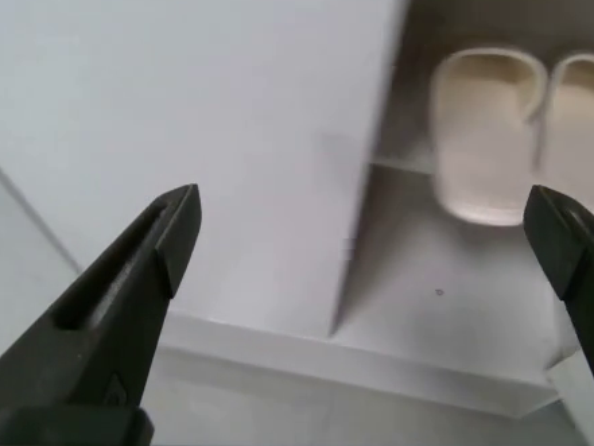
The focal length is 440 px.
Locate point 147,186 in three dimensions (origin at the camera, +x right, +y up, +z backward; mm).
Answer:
(-97, 24, -298)

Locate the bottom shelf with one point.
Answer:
(447, 297)

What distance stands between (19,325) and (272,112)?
56.2cm

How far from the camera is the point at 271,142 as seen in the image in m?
0.229

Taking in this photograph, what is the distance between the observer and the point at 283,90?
0.200 m

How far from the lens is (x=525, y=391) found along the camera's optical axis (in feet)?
1.368

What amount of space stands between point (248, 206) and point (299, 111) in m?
0.093

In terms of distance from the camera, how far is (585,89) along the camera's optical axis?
30.0cm

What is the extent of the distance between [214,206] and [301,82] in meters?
0.124

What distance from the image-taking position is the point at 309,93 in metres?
0.197

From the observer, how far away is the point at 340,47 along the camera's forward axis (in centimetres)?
17.4

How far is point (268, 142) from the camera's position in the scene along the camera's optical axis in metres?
0.229

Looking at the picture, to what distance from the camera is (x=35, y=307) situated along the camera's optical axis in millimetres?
626

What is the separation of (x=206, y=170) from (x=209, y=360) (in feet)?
1.134

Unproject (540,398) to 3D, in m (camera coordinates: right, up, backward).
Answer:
(0.247, -0.178, -0.425)
